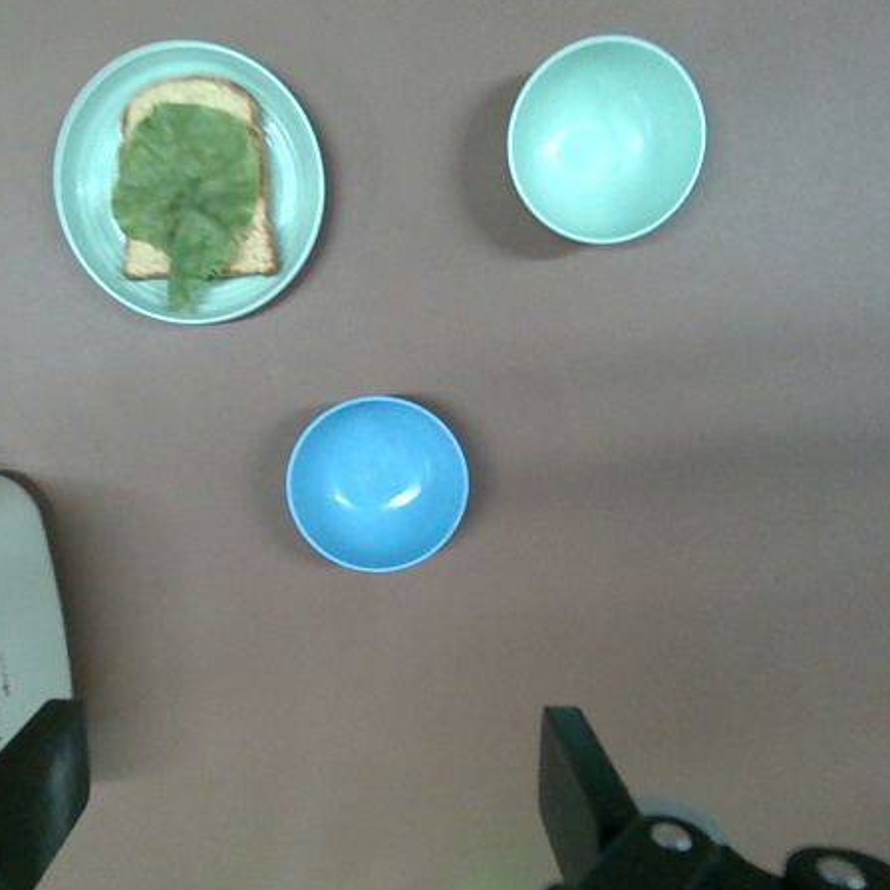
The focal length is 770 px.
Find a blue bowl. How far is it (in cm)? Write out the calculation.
Position in the image: (378, 469)
Opposite edges: (287, 483), (467, 483)
Span in pixels = 467 - 287 = 180 px
Physical span ≈ 14.0 cm
Depth = focal length * physical span / span in pixels = 770 * 14.0 / 180 = 59.9 cm
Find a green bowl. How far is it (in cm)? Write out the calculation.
Position in the image: (606, 130)
Opposite edges: (606, 36), (606, 243)
Span in pixels = 243 - 36 = 207 px
Physical span ≈ 13.6 cm
Depth = focal length * physical span / span in pixels = 770 * 13.6 / 207 = 50.6 cm
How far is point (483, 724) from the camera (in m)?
0.671
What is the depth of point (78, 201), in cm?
57.9
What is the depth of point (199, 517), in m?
0.643
